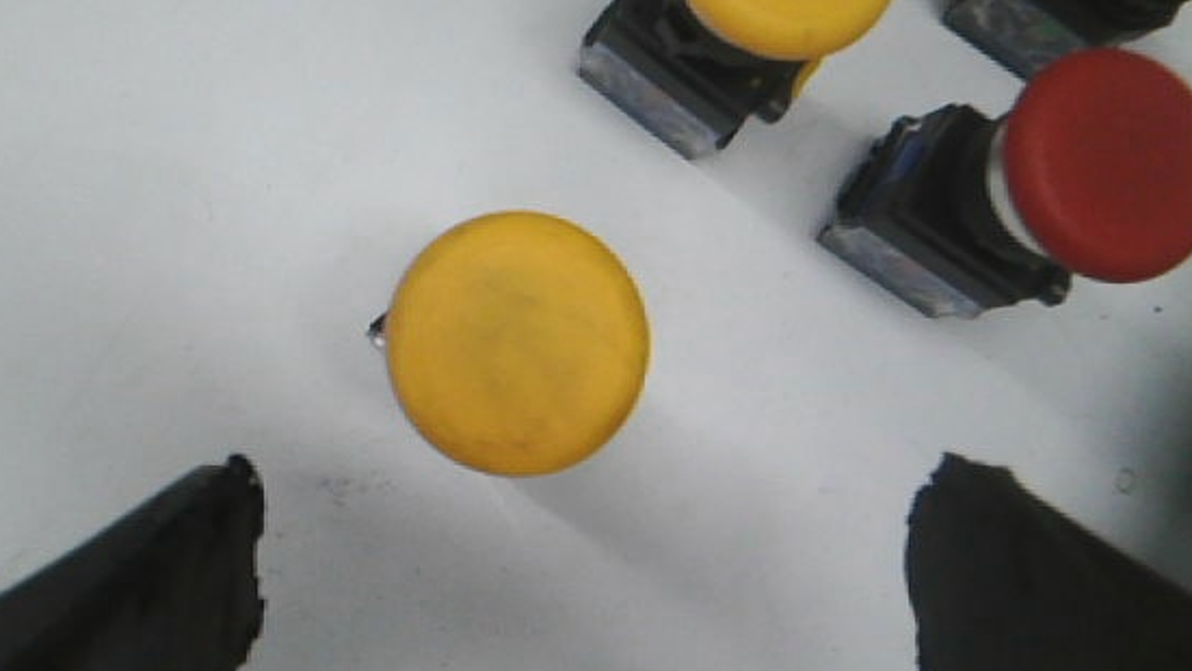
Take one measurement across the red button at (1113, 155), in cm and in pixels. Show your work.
True size: about 3.7 cm
Edges: (1113, 50), (1113, 280)
Apparent size = 280 - 50 = 230 px
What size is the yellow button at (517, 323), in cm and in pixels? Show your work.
True size: about 3.7 cm
Edges: (517, 213), (517, 475)
Apparent size = 475 - 213 = 262 px
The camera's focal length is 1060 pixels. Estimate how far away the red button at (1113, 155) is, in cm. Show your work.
Distance = focal length * true size / apparent size = 1060 * 3.7 / 230 = 17.1 cm
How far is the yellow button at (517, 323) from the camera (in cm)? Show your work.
Distance = focal length * true size / apparent size = 1060 * 3.7 / 262 = 15.0 cm
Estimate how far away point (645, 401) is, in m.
0.228
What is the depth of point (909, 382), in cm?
24.0
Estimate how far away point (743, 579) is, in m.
0.227
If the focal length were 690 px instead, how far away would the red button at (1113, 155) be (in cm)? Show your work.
Distance = focal length * true size / apparent size = 690 * 3.7 / 230 = 11.1 cm
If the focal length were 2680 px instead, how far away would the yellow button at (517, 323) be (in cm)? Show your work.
Distance = focal length * true size / apparent size = 2680 * 3.7 / 262 = 37.8 cm
